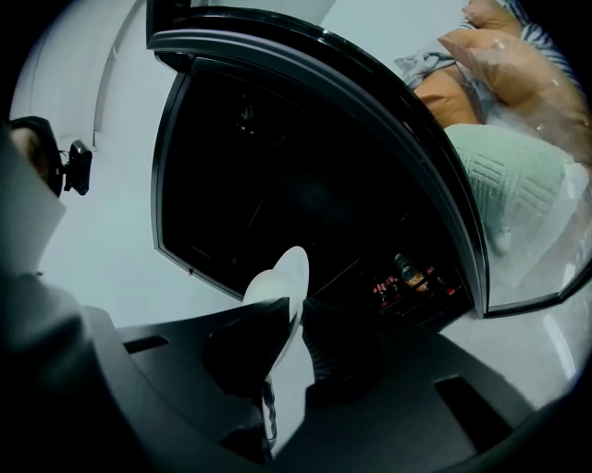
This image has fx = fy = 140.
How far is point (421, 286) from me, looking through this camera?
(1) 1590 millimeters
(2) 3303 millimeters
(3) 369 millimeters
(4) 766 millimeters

3

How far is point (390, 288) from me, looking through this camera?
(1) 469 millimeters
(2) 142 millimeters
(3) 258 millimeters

1

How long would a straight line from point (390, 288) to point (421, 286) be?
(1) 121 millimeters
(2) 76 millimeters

1

